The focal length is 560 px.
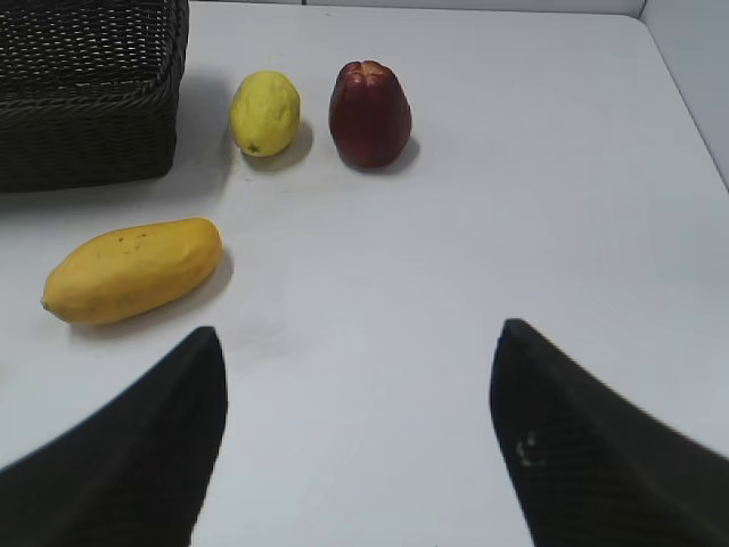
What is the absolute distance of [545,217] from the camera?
465mm

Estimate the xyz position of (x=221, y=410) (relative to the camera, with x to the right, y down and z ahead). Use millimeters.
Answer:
(-29, 32, 114)

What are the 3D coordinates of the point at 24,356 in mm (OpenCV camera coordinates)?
(-232, 70, 382)

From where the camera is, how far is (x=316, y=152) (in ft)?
1.672

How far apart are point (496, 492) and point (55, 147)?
392 mm

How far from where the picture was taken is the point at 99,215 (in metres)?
0.459

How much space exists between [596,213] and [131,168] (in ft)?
1.269

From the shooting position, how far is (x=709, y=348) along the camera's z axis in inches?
15.47

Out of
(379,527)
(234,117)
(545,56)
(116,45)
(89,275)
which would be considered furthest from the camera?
(545,56)

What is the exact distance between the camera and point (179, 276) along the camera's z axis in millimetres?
382

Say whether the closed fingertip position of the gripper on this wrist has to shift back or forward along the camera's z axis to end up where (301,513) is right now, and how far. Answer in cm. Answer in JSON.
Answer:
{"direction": "forward", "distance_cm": 20.2}

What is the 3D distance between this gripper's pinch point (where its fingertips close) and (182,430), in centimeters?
4.2

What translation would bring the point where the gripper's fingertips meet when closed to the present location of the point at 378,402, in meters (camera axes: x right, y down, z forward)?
(0.009, 0.072, 0.243)

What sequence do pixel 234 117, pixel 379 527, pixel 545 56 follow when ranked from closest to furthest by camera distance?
1. pixel 379 527
2. pixel 234 117
3. pixel 545 56

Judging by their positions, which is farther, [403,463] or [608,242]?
[608,242]

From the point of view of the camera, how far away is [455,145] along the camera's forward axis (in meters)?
0.518

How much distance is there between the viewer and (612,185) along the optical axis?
1.603 feet

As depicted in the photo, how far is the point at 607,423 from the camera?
8.2cm

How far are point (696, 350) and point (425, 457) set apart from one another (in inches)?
8.16

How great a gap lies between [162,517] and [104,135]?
0.399 m

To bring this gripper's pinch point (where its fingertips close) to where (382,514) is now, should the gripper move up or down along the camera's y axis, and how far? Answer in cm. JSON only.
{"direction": "down", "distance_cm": 12.5}

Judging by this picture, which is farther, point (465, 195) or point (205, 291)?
point (465, 195)

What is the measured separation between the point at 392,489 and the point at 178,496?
0.266 m

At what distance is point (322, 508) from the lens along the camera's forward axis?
0.325m

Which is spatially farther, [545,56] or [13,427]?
[545,56]

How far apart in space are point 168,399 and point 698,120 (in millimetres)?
592

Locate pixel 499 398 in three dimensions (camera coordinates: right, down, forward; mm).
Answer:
(28, 31, 118)
